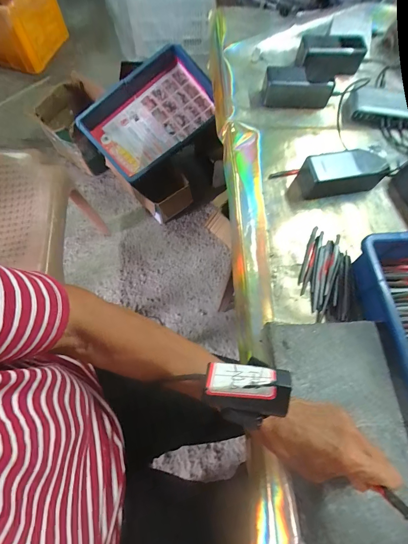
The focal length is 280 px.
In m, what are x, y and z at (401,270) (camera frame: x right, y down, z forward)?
(0.281, -0.002, 0.402)

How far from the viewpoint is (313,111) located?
22.18 inches

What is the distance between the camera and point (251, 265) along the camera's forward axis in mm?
456

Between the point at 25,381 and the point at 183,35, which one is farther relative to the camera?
the point at 183,35

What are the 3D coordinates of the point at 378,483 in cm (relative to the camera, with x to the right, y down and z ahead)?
(13.6, 16.5, 22.0)

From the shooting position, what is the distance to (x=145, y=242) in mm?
1035

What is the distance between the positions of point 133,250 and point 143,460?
719mm

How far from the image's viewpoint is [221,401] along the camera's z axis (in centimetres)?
23.6

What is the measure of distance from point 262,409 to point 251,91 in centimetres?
59.4

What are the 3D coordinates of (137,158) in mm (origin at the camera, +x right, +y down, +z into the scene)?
(-228, -388, 966)

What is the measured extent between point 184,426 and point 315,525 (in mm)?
215

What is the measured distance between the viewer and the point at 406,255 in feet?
1.346

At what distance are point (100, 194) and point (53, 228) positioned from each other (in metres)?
0.563

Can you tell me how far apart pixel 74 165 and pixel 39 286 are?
3.472ft

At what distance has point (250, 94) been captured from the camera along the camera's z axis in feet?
1.894

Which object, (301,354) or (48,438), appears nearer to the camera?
(48,438)

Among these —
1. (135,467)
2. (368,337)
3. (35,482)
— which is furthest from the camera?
(135,467)

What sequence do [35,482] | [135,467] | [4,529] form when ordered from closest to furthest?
[4,529]
[35,482]
[135,467]

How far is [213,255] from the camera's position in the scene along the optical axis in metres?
1.019

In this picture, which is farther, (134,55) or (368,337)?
(134,55)

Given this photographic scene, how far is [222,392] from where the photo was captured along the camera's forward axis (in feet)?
0.744

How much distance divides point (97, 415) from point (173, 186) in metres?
0.823

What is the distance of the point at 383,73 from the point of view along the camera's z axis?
594mm
